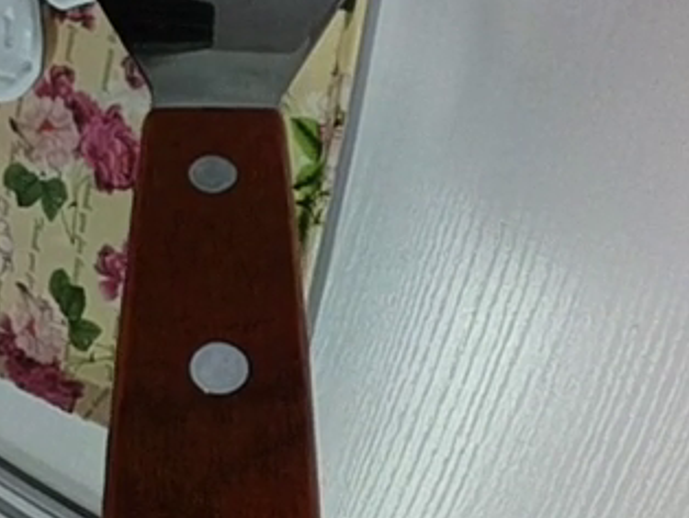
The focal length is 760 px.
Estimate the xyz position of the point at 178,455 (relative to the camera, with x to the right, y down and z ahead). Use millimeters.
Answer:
(-18, 23, 83)

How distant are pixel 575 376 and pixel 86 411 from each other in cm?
19.6

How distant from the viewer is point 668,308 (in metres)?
0.24

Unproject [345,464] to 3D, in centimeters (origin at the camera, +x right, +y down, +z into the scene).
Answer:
(0.2, 7.9, 28.7)

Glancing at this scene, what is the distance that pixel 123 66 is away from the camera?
277 millimetres

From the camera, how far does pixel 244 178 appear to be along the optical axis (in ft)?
0.36

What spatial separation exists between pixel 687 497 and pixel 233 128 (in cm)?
22.3

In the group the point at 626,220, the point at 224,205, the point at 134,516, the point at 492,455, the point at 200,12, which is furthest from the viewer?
the point at 492,455

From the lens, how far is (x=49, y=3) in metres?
0.28

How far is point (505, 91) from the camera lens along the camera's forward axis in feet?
0.79

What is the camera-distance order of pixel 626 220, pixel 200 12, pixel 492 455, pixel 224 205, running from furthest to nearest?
pixel 492 455
pixel 626 220
pixel 200 12
pixel 224 205

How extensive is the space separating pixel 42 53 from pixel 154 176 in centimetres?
21.0

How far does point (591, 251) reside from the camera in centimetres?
24.4

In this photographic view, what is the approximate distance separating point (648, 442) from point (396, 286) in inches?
4.24

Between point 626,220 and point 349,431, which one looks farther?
point 349,431

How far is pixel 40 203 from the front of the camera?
0.30 metres

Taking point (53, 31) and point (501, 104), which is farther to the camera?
point (53, 31)

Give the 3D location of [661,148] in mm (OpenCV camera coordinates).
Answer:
(104, -33, 230)

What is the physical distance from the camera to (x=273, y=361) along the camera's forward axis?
93 mm

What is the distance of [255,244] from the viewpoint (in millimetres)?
103

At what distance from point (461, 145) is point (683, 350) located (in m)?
0.10

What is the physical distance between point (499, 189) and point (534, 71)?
41 mm

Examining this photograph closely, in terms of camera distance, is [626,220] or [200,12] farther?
[626,220]
